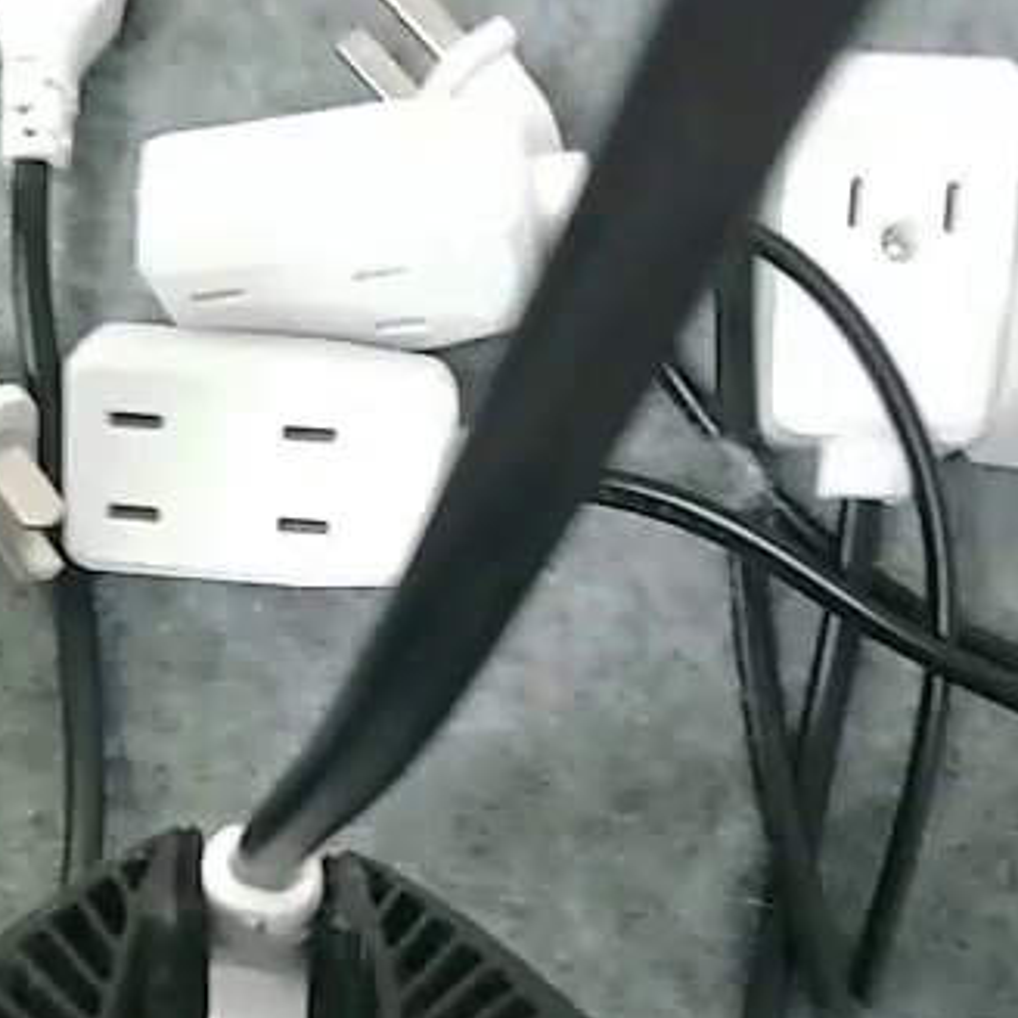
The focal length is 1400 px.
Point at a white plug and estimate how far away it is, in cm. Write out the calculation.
Position in the image: (225, 457)
Edge pixels: (248, 582), (267, 338)
Span in the image = sqrt((267 - 248)**2 + (582 - 338)**2) = 245 px
Real span ~ 3.2 cm
Distance from the camera = focal length * real span / span in the image = 1400 * 3.2 / 245 = 18.3 cm
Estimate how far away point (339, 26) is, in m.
0.209
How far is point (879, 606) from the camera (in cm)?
18.3
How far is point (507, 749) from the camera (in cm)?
19.3
